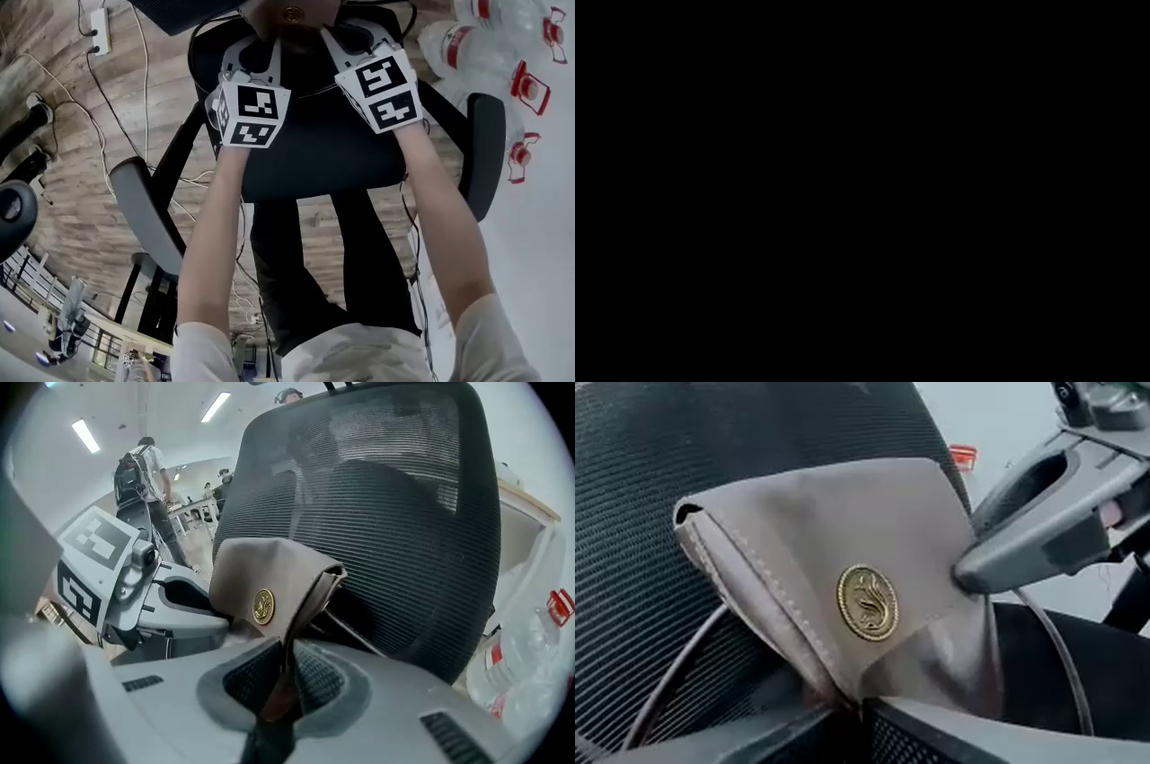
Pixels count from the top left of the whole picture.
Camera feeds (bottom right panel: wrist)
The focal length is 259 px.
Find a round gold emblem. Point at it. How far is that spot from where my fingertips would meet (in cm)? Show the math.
Where the fingertips would meet: pixel (864, 693), depth ~ 11.0 cm
Round gold emblem: pixel (868, 603), depth ~ 11.2 cm
Forward = object depth - fingertip depth = 11.2 - 11.0 = 0.2 cm
Right of the fingertips ~ 0.2 cm
Down from the fingertips ~ -4.1 cm
Straight-line distance = sqrt(forward**2 + right**2 + down**2) = sqrt(0.2**2 + 0.2**2 + (-4.1)**2) = 4.1 cm
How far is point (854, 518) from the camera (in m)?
0.116
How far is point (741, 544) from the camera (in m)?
0.084
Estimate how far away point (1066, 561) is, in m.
0.089
